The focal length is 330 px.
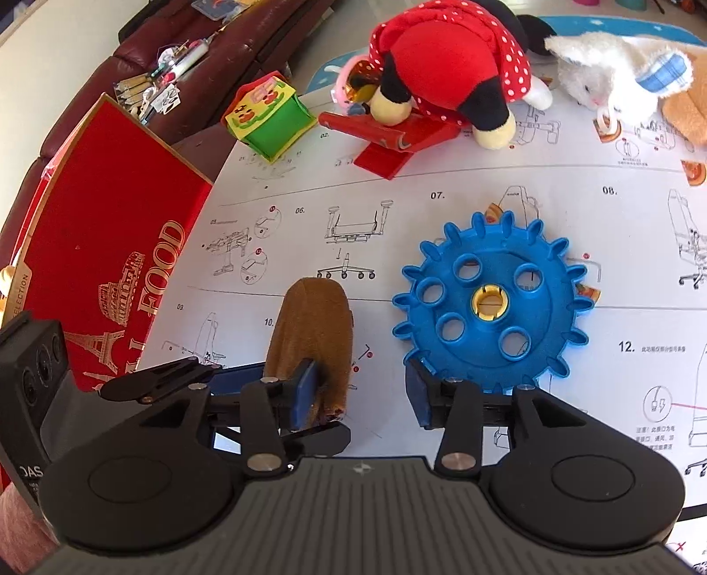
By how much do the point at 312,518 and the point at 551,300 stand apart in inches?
7.15

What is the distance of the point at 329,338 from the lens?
160 mm

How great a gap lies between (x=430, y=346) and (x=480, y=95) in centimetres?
16.6

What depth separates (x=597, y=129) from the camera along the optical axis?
0.196 meters

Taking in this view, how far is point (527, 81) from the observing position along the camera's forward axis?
0.614ft

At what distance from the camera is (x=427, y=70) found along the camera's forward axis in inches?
6.99

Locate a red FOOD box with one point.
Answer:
(111,248)

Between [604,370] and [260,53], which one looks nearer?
[604,370]

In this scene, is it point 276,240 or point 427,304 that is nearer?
point 427,304

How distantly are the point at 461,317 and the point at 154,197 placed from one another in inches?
14.03

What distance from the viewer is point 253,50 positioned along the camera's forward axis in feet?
3.869

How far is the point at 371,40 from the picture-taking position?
0.692ft

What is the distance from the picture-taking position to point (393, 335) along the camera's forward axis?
22.1cm

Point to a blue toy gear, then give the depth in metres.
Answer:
(493, 305), 0.190 metres

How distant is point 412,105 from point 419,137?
3.6 centimetres

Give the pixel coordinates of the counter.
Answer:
(618, 383)

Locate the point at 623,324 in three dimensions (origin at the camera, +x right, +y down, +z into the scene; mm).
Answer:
(157, 22, 152)

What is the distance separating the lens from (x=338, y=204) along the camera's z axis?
0.288 metres

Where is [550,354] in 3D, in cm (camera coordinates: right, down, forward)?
(10.6, 3.8, 16.2)
